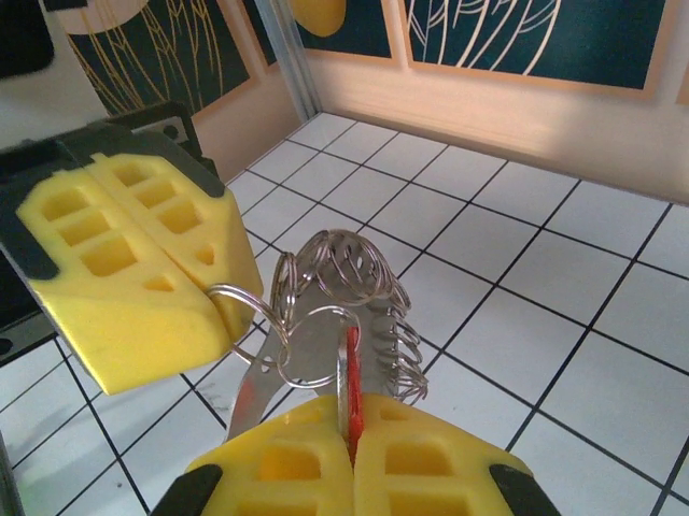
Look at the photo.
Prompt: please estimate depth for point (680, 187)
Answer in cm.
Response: about 48.5 centimetres

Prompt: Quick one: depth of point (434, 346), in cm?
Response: about 43.8 centimetres

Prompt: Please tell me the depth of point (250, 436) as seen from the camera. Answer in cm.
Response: about 7.2 centimetres

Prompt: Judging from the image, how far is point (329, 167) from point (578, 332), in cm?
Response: about 45.1 centimetres

